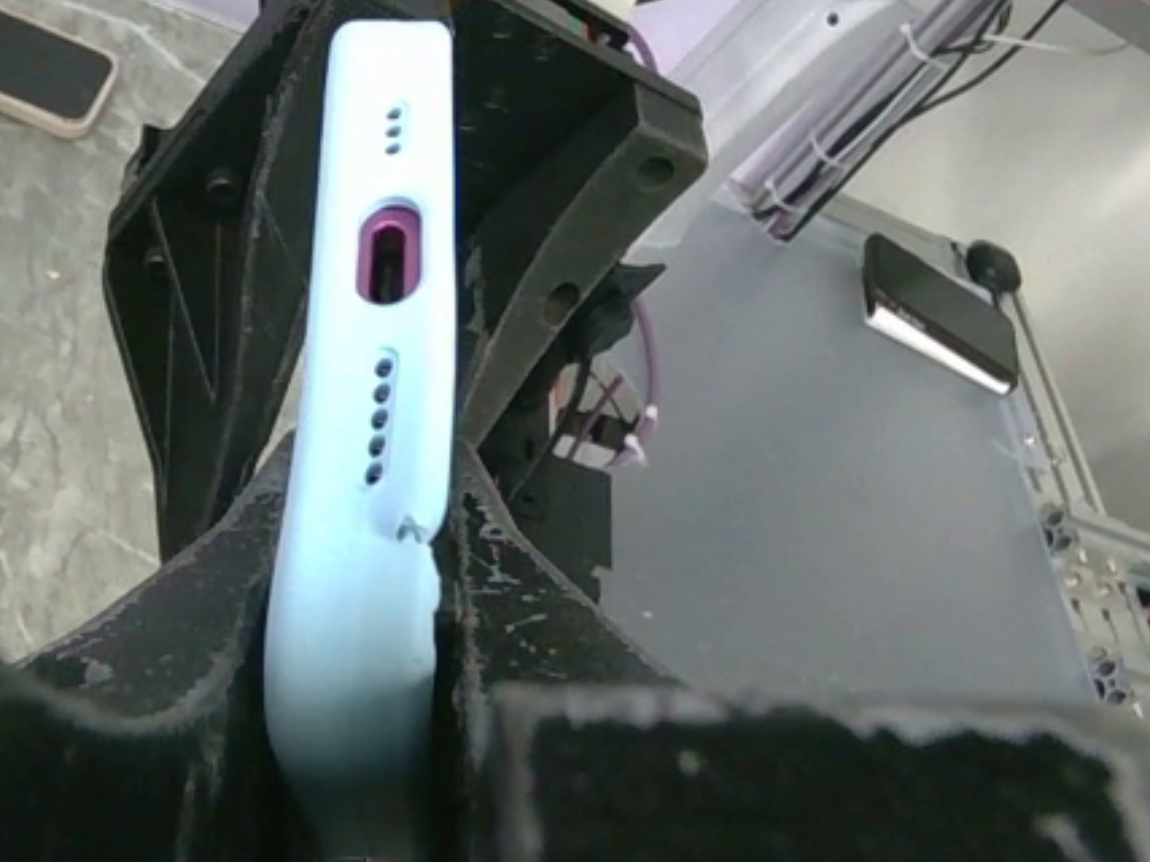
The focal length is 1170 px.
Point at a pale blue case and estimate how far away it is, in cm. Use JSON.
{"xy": [356, 572], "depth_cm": 8.2}
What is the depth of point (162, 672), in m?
0.07
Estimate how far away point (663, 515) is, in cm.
70.6
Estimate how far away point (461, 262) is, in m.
0.25
